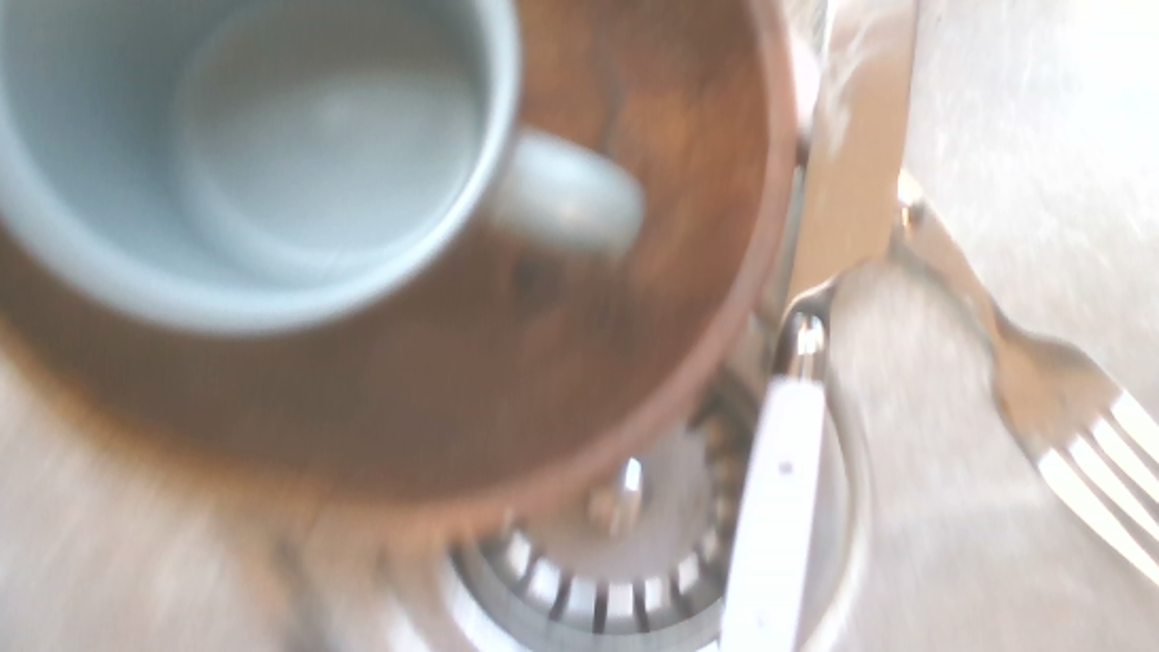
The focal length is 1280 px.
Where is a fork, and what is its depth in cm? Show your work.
Position in the image: (1060, 402)
Edge pixels: (1006, 423), (1085, 355)
Size in pixels = √((1085 − 1006)² + (423 − 355)²) = 104 px
Actual size ≈ 2.4 cm
Distance = focal length × actual size / size in pixels = 1280 × 2.4 / 104 = 29.5 cm
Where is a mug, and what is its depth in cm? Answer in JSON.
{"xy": [236, 41], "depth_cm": 29.0}
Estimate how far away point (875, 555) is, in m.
0.296
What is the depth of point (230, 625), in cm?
29.7
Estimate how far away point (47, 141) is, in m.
0.233
